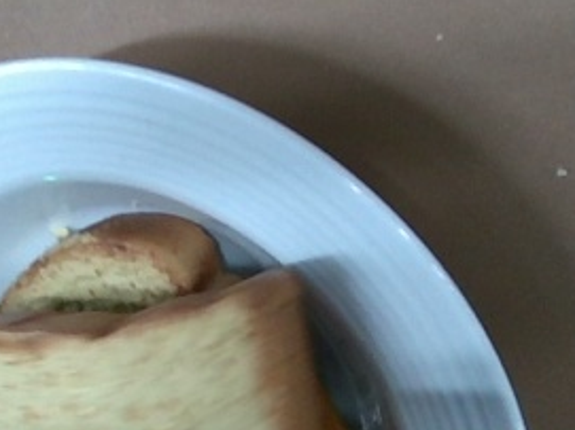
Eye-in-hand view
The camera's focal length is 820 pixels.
Q: What is the Euclidean distance between the spot at [408, 348] and the spot at [544, 210]? Give it in cm. Round it. Spell it out.
A: four centimetres
Q: Depth reading at the spot at [457, 225]? Give it in cm. Round it. Spell it out.
A: twenty centimetres
Q: please estimate depth for the spot at [408, 348]
Give it in cm. Round it. Spell it out.
A: eighteen centimetres
Q: How far do you reckon the spot at [382, 350] is from the spot at [457, 225]? Give it in cm. Round it. Spell it out.
A: four centimetres
Q: What's the z-distance of the spot at [366, 204] from the camera? Give it in cm. Round it. Spell it out.
A: seventeen centimetres
Q: Could you check if the spot at [105, 102] is closer to the camera than 40 centimetres? True or false?
A: true
Q: How far away does the spot at [153, 323] sit from the point where this was shot? Give it in cm. Round it. Spell it out.
A: sixteen centimetres
